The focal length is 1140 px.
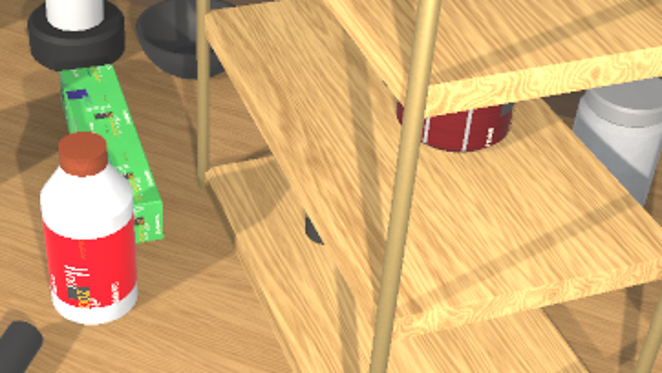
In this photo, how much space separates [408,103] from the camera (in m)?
0.48

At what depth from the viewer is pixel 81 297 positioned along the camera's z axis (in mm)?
738

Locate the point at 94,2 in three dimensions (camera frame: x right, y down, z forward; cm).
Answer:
(-20.3, -15.8, 97.2)

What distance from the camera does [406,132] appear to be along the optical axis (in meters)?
0.49

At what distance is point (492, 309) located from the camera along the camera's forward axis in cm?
58.7

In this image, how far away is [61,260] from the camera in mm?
723

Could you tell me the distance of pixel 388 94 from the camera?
0.72 meters

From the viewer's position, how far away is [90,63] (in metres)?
0.98

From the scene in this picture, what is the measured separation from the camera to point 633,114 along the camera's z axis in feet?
2.62

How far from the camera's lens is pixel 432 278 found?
58.7cm
